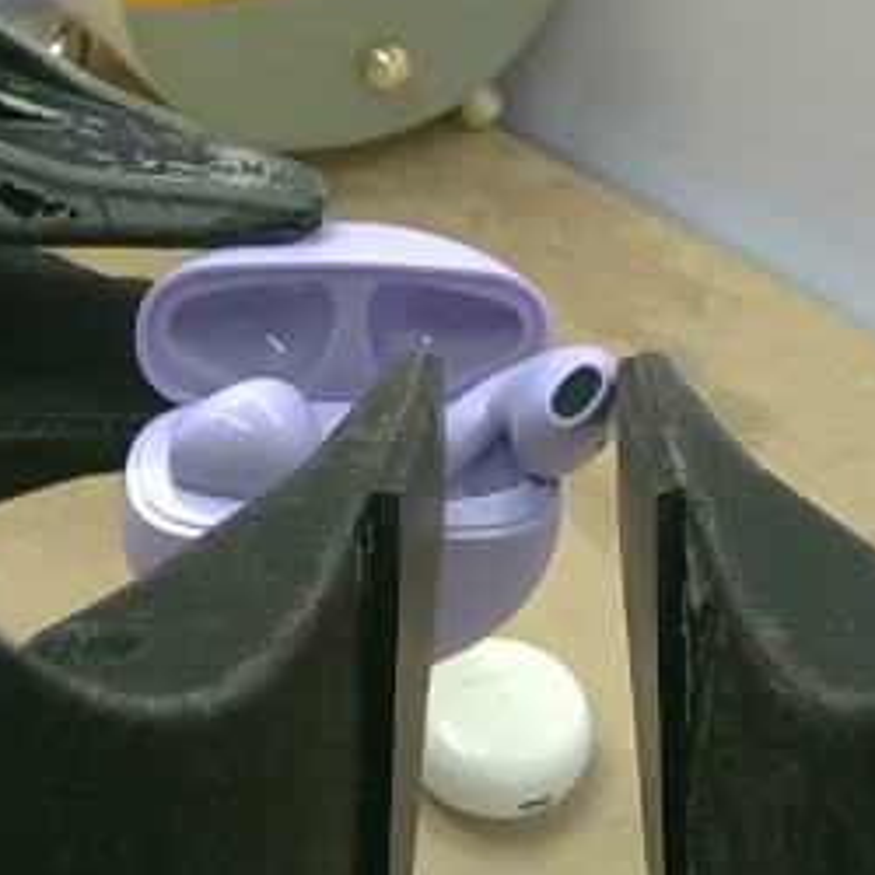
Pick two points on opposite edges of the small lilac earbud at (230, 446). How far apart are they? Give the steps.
Physical span ≈ 1.6 cm
Endpoints: (170, 475), (310, 410)
Apparent span = √((310 − 170)² + (475 − 410)²) = 154 px
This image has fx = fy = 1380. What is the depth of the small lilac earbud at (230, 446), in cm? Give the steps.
Distance from the camera = focal length × physical span ÷ apparent span = 1380 × 1.6 ÷ 154 = 14.3 cm
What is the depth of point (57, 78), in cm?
17.8
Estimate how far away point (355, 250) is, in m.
0.16
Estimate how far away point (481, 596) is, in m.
0.15
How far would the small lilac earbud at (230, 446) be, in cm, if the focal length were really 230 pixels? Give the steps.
Distance from the camera = focal length × physical span ÷ apparent span = 230 × 1.6 ÷ 154 = 2.4 cm
